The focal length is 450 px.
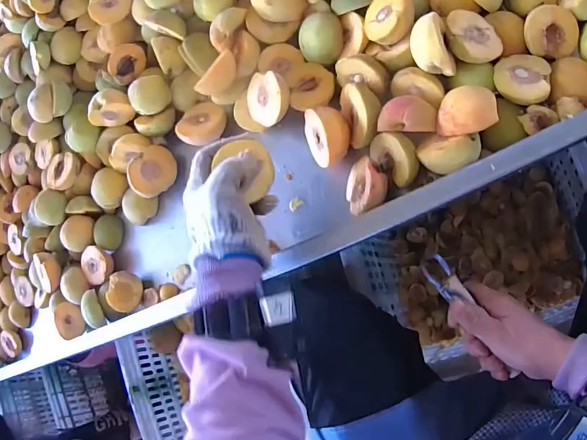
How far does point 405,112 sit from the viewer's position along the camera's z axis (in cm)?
38.9

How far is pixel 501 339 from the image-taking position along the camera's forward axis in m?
0.332

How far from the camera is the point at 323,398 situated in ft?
1.290

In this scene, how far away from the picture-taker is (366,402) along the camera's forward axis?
0.387 metres

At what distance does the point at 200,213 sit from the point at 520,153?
28.1 cm

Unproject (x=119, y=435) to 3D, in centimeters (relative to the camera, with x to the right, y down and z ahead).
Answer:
(-40.3, 49.8, 88.1)

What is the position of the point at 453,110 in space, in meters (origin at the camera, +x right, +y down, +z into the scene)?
(0.139, -0.095, 0.360)

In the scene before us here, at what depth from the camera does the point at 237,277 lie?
1.195 feet

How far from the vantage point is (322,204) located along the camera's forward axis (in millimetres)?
478

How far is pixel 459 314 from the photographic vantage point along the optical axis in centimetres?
36.0

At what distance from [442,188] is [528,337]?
151 mm

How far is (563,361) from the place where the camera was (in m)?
0.301

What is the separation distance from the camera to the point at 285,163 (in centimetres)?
51.1

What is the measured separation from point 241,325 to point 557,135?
31.3 cm

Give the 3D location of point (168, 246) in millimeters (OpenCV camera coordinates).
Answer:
(-168, 36, 580)
